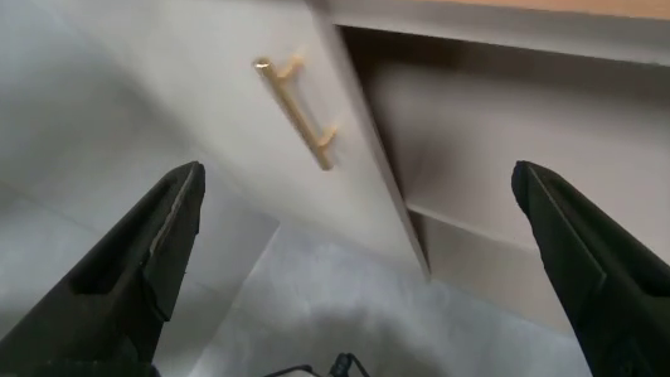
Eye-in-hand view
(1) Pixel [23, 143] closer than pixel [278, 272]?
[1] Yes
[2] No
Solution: 1
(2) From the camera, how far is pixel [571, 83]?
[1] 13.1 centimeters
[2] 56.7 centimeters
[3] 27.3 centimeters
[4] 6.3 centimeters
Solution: 2
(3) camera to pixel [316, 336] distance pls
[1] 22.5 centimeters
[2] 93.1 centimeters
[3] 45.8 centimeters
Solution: 2
